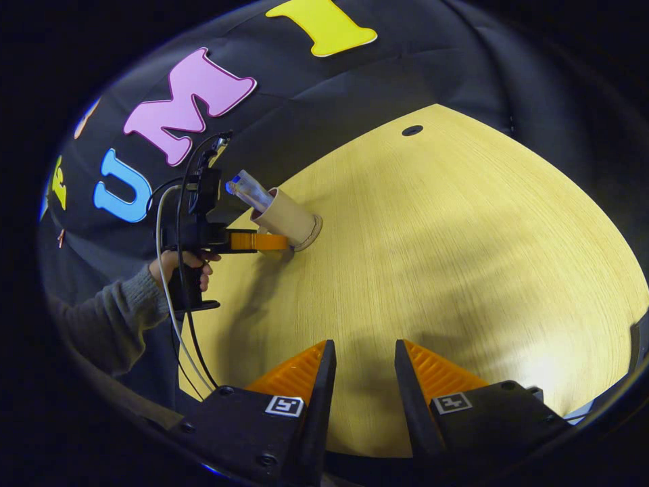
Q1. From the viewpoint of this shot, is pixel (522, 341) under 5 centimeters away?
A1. No.

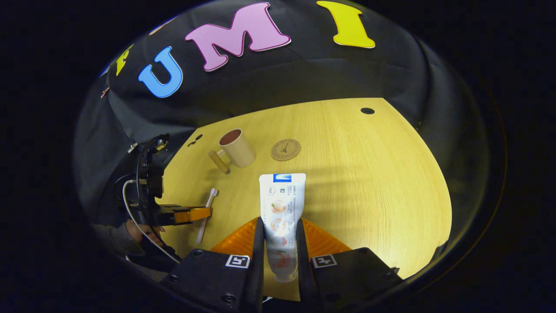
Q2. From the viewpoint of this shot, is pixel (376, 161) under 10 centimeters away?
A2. No.

